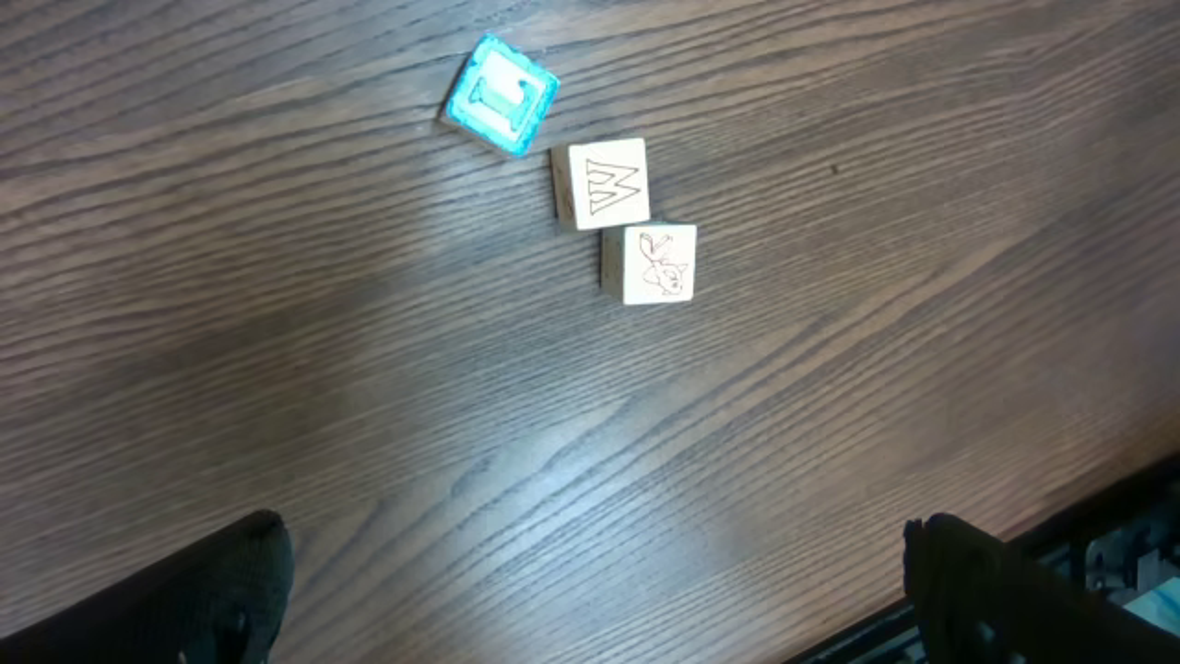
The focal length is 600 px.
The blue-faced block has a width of 1.1 inches.
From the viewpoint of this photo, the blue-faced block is 7.8 inches away.
